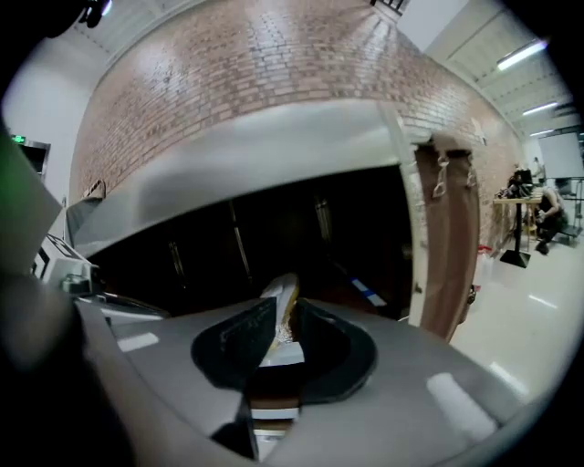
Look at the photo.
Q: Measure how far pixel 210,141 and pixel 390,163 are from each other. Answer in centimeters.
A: 18.9 cm.
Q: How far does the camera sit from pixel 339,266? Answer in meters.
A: 0.456 m.
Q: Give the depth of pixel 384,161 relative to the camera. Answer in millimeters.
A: 120 mm.
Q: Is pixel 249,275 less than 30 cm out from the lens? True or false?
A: False.
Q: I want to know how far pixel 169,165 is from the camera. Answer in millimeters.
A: 117 mm.
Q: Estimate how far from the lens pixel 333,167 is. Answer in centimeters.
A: 12.0 cm.
